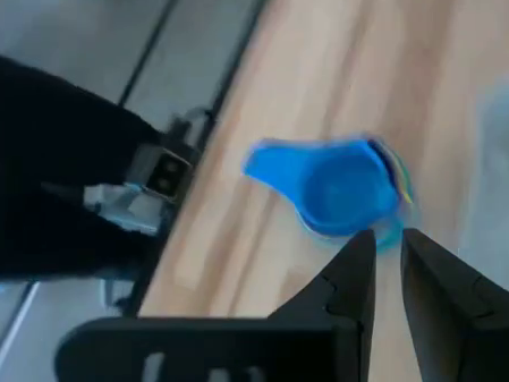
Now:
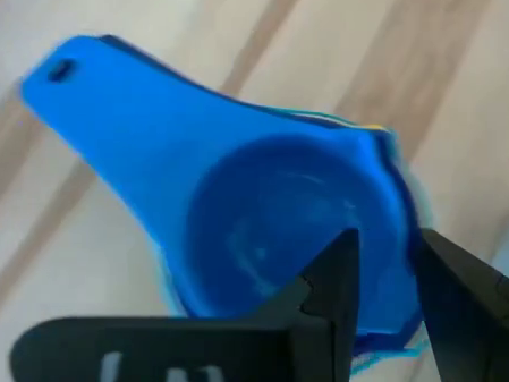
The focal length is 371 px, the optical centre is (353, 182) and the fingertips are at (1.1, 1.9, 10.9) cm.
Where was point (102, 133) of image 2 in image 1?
[271, 173]
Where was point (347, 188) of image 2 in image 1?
[366, 168]
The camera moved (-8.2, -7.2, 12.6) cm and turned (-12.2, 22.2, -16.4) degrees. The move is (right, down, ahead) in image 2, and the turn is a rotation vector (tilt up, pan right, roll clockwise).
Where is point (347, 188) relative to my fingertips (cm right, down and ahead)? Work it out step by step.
Match in image 1: (366, 168)
Lens distortion: small
Without the rotation = (366, 168) rotated by (12.2, -22.2, 16.4) degrees = (232, 66)
Shift in y = 66 - 188 = -122 px
Pixels from centre = 66 - 182 = -116 px
Depth = (focal length * move down - pixels from centre * move ahead) / shift = (371 * (-7.2) - (-116) * 12.6) / (-122) = (-2671.2 - (-1461.6)) / (-122) = -1209.6 / (-122) = 9.9 cm
Right of the camera = (x - centre x) * depth / focal length = (347 - 353) * 9.9 / 371 = -0.2 cm
Down from the camera = (y - centre y) * depth / focal length = (188 - 182) * 9.9 / 371 = 0.2 cm
From the fingertips = (right, down, depth) - fingertips = (-0.2, 0.2, 9.9) - (1.1, 1.9, 10.9) = (-1.3, -1.7, -1.0) cm
Between the fingers? no
